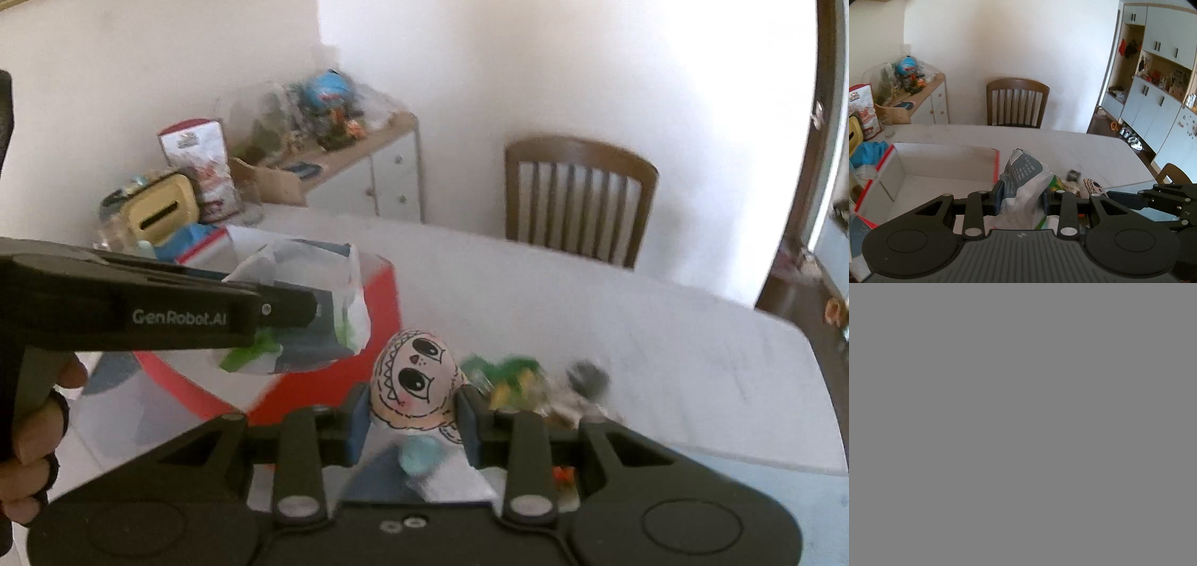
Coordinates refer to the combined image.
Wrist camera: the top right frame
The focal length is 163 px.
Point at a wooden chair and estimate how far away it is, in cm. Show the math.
Location: (1017, 102)
Opposite edges: (986, 100), (1046, 104)
Size in pixels = sqrt((1046 - 986)^2 + (104 - 100)^2) = 60 px
Actual size ≈ 42.6 cm
Distance from the camera = focal length * actual size / size in pixels = 163 * 42.6 / 60 = 115.7 cm
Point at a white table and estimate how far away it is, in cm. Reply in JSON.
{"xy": [1066, 148], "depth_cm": 55.2}
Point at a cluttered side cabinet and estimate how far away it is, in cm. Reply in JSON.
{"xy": [921, 96], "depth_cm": 73.5}
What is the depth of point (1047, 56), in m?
1.039
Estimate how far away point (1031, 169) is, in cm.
12.6
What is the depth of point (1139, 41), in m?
1.830
